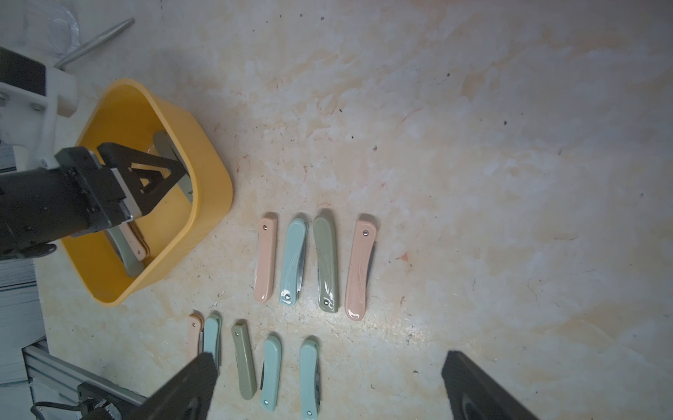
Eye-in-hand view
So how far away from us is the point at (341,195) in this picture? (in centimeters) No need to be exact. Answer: Around 25 cm
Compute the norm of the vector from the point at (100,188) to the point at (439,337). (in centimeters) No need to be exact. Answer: Around 33 cm
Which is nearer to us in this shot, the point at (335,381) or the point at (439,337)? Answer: The point at (439,337)
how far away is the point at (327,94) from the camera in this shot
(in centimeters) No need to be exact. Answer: Around 24 cm
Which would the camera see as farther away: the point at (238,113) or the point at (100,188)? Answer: The point at (238,113)
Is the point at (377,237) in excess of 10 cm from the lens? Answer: Yes
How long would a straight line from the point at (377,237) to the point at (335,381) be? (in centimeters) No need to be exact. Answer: Around 17 cm
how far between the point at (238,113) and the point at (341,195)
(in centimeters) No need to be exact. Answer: Around 15 cm
